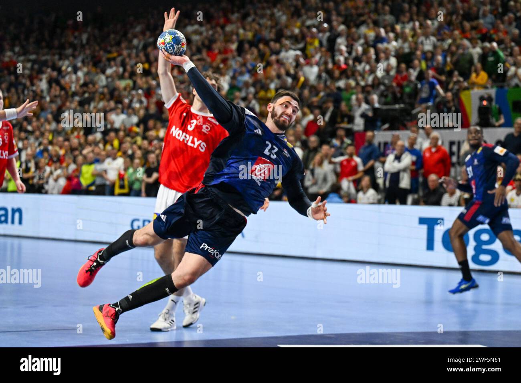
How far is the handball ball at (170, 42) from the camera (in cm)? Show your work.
Edges: (156, 43), (186, 43)
Physical size ~ 24.1 cm
Size in the image = 186 - 156 = 30 px
Focal length ~ 690 px
Distance from the camera = focal length * physical size / size in the image = 690 * 24.1 / 30 = 554.3 cm
